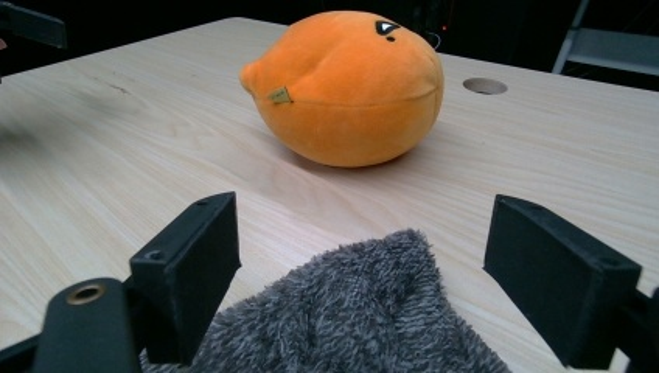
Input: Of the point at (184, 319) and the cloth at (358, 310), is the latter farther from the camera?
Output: yes
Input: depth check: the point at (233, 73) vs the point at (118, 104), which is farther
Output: point at (233, 73)
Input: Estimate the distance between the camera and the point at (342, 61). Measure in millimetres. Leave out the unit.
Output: 216
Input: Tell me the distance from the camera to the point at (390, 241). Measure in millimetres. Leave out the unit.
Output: 173
